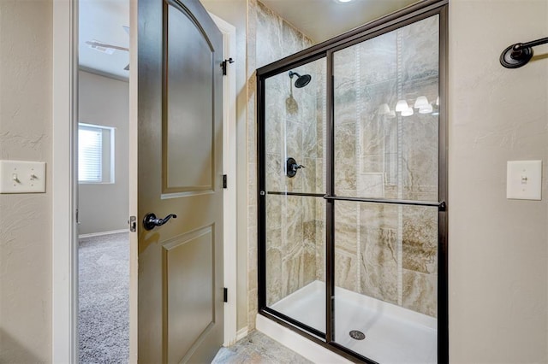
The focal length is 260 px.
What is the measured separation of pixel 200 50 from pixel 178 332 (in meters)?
1.47

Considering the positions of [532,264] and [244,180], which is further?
[244,180]

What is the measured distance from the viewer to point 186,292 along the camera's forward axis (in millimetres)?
1313

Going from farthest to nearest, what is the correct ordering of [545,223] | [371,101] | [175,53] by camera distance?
1. [371,101]
2. [175,53]
3. [545,223]

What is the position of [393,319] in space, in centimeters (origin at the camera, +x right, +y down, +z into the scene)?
(95, 109, 205)

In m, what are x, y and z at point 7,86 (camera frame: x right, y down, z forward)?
(-0.92, -0.33, 0.89)

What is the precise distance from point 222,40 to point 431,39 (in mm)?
1405

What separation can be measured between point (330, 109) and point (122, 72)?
14.3ft

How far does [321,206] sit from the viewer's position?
2.47 metres

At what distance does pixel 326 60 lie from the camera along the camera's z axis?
1.58 meters

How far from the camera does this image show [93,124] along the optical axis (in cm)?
446

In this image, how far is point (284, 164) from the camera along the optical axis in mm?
2193

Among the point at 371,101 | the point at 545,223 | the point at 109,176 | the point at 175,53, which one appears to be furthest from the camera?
the point at 109,176

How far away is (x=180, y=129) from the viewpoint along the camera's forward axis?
4.14 ft

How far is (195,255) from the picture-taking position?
1.40 meters

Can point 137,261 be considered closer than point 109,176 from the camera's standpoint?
Yes

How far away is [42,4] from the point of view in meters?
0.96

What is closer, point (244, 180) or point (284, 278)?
point (244, 180)

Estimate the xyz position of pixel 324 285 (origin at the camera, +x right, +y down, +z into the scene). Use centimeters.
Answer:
(45, 94, 234)

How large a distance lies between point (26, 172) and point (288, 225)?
5.70 ft

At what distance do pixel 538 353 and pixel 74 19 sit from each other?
203 centimetres

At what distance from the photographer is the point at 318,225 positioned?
2.48 metres

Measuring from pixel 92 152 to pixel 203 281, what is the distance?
4.35 m
